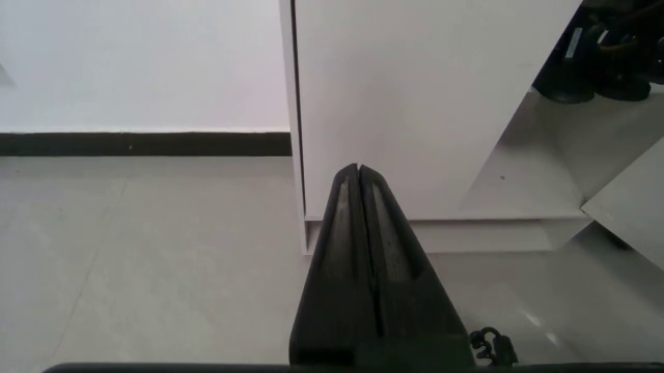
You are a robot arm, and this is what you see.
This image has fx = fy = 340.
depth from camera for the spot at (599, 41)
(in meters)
0.431 m
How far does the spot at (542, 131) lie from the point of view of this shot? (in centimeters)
72.3 cm
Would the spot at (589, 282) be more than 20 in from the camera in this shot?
yes
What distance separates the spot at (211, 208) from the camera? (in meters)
0.765 m
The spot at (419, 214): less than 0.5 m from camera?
no
